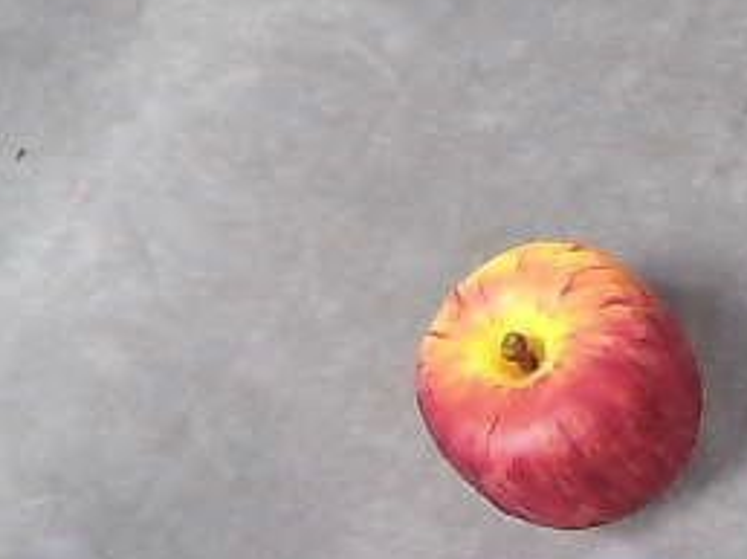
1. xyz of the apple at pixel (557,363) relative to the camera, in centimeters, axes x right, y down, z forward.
(5.2, 0.6, 32.1)
